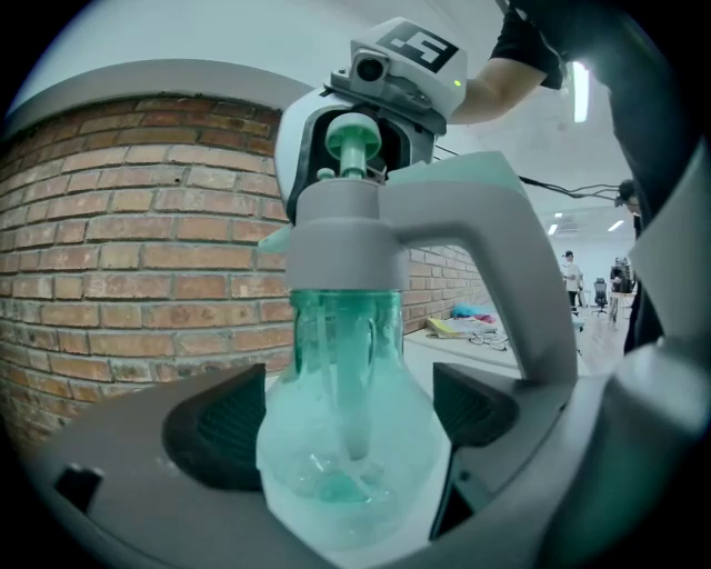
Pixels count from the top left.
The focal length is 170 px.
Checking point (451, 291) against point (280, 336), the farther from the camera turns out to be point (451, 291).
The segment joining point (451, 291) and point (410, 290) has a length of 446 mm.
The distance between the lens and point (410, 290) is 658 mm.
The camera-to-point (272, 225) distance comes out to 352 mm.
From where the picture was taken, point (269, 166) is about 337 mm away.
